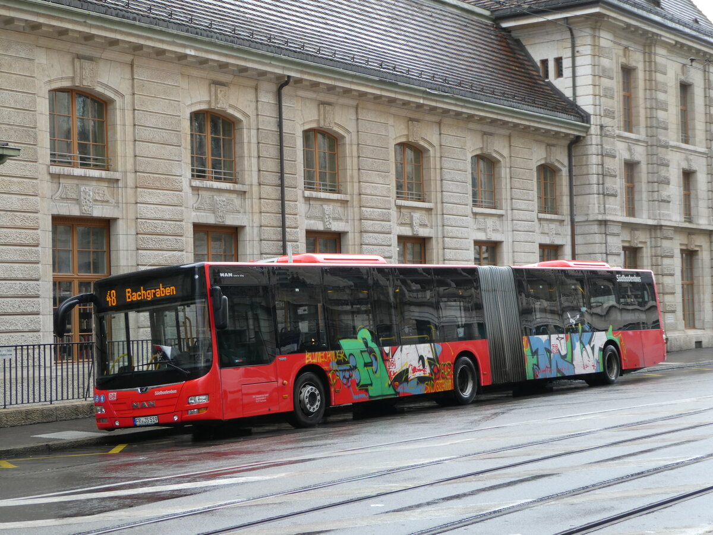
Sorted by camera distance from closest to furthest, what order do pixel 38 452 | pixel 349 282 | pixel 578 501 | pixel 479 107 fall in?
1. pixel 578 501
2. pixel 38 452
3. pixel 349 282
4. pixel 479 107

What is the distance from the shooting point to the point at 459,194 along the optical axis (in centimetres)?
3266

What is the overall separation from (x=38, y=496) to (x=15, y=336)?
34.5 feet

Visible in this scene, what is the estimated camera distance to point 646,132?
40.6m

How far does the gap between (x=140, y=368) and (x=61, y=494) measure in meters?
5.87

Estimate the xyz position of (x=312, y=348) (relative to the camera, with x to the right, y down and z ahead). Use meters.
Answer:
(-0.78, 1.45, 18.45)

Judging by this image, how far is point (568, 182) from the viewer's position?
37.8m

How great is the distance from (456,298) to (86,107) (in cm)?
914

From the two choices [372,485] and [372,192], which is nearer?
[372,485]

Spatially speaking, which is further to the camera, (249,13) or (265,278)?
(249,13)

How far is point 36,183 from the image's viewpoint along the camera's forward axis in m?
21.3

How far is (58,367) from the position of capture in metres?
20.8

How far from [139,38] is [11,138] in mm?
3811

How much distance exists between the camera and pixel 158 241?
77.3ft

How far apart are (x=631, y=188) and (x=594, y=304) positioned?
50.4 ft

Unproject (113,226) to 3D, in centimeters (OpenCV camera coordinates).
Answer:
(-541, -91, 2298)

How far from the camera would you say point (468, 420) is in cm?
1756

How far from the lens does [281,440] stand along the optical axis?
15.8 meters

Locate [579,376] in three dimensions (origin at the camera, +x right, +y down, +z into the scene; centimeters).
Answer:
(556, 273, 2583)

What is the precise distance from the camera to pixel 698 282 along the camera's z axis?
43.6m

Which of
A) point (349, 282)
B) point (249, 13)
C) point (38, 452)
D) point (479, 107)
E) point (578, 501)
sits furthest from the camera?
point (479, 107)

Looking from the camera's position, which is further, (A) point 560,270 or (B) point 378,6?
(B) point 378,6

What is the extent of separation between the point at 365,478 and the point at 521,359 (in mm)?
13389
